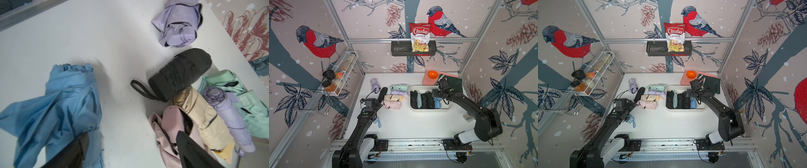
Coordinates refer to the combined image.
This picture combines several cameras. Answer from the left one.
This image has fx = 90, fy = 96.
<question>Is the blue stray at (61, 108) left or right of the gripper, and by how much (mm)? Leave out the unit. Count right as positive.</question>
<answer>-72</answer>
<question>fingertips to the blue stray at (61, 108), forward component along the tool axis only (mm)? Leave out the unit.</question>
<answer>11</answer>
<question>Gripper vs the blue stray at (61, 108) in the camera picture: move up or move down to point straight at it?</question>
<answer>up</answer>
